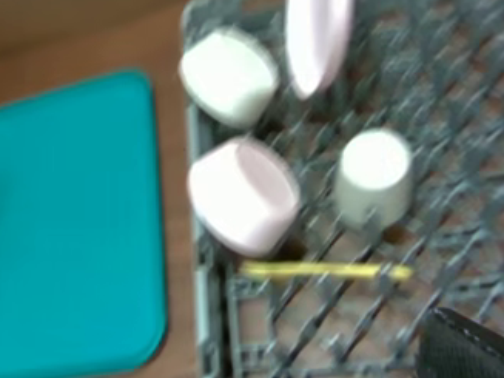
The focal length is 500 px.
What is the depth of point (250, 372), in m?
0.491
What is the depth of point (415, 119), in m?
0.547
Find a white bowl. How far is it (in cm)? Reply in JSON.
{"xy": [242, 189], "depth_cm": 45.3}
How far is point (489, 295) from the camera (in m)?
0.444
